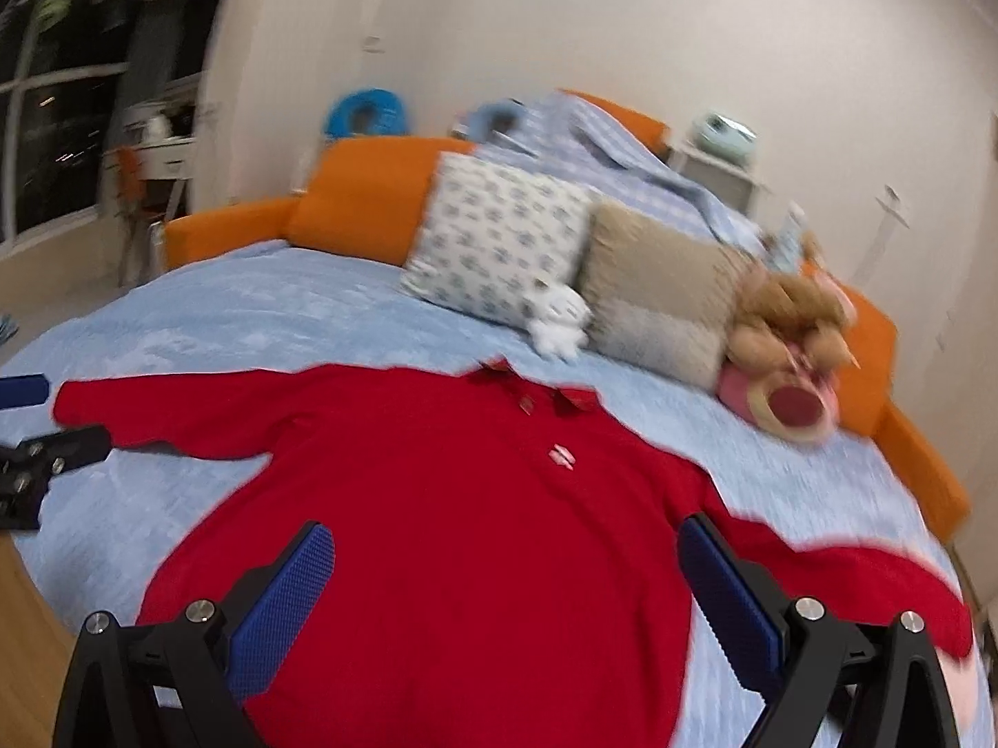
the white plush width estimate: 5.3 inches.
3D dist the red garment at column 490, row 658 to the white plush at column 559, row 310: 28.1 inches.
